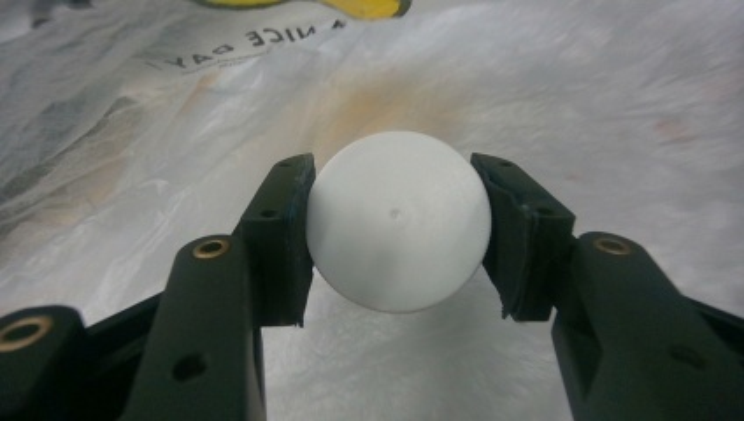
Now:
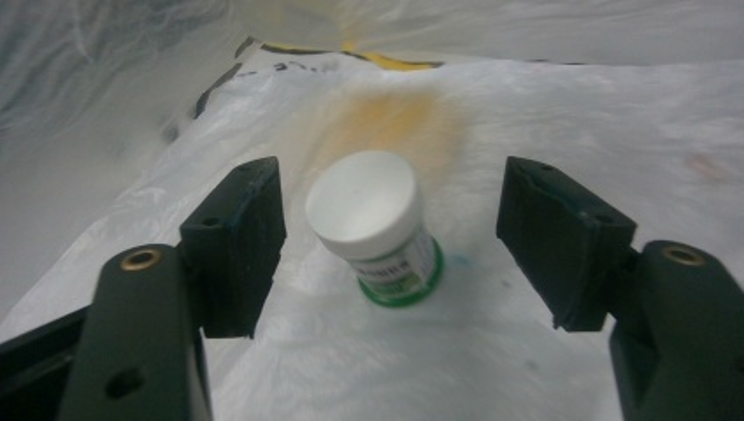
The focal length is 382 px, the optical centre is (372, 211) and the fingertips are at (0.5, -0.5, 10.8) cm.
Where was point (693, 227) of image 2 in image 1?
[667, 186]
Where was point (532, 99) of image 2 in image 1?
[514, 78]
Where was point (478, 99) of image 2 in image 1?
[462, 83]
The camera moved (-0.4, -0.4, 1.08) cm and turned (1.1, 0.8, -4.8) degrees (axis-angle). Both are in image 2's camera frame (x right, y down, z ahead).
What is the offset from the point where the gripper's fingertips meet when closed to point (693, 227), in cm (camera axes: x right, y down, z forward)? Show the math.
Same point in image 1: (667, 186)
Lens distortion: small
With the camera's turn undone = (667, 186) rotated by (-1.1, -0.8, 4.8) degrees = (659, 218)
Disparity in x = 659 - 693 = -34 px
Pixels from centre = 659 - 372 = 287 px
Depth = (focal length * move right - pixels from centre * move ahead) / disparity = (382 * (-0.4) - 287 * 1.08) / (-34) = (-152.8 - 309.96) / (-34) = -462.76 / (-34) = 13.6 cm
Right of the camera: about 11.6 cm
Down from the camera: about 0.6 cm
From the fingertips = (right, down, depth) - fingertips = (11.6, 0.6, 13.6) - (0.5, -0.5, 10.8) = (11.1, 1.1, 2.8) cm
Is that point where the fingertips would close? no
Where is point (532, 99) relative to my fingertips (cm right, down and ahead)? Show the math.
Same point in image 1: (514, 78)
Lens distortion: small
With the camera's turn undone = (514, 78) rotated by (-1.1, -0.8, 4.8) degrees = (517, 99)
Disparity in x = 517 - 532 = -15 px
Pixels from centre = 517 - 372 = 145 px
Depth = (focal length * move right - pixels from centre * move ahead) / disparity = (382 * (-0.4) - 145 * 1.08) / (-15) = (-152.8 - 156.6) / (-15) = -309.4 / (-15) = 20.6 cm
Right of the camera = (x - centre x) * depth / focal length = (532 - 372) * 20.6 / 382 = 8.6 cm
Down from the camera = (y - centre y) * depth / focal length = (99 - 211) * 20.6 / 382 = -6.0 cm
From the fingertips = (right, down, depth) - fingertips = (8.6, -6.0, 20.6) - (0.5, -0.5, 10.8) = (8.1, -5.5, 9.8) cm
Is that point where the fingertips would close? no
